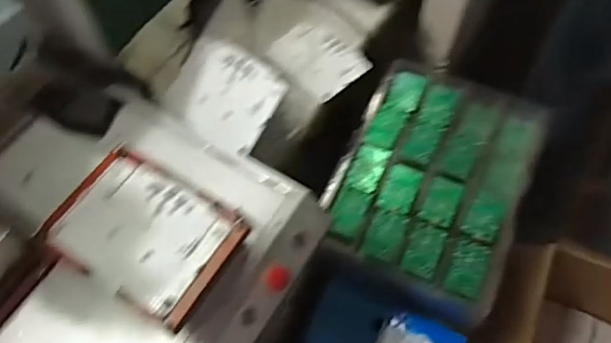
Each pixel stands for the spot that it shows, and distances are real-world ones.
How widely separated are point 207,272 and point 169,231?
0.069 m

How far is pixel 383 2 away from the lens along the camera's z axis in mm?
1034

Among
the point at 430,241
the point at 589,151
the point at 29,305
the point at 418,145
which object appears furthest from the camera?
the point at 589,151

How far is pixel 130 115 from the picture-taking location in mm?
774

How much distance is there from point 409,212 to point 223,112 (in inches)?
16.39

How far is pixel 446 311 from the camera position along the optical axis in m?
0.910

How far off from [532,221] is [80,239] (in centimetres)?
125.2

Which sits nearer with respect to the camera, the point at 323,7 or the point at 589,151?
the point at 323,7

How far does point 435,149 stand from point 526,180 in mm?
200

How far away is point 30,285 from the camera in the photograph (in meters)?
0.626

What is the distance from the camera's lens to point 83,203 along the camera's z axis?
60.3 cm

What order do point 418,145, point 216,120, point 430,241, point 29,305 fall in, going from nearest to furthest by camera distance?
point 29,305 < point 216,120 < point 430,241 < point 418,145

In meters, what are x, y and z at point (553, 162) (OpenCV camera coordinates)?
(0.720, -0.026, 1.431)

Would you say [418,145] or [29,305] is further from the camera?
[418,145]

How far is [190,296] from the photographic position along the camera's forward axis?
55.4cm

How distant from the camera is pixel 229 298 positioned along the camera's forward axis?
0.613m

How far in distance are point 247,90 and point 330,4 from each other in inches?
15.25

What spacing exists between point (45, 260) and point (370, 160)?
2.018 ft

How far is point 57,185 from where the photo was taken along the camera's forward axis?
68.2 centimetres

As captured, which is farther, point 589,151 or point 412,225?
point 589,151

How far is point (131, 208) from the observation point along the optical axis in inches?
23.64

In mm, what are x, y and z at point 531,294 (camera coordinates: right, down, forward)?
(489, 266, 1064)

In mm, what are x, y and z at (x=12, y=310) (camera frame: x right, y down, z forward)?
(-366, 173, 614)
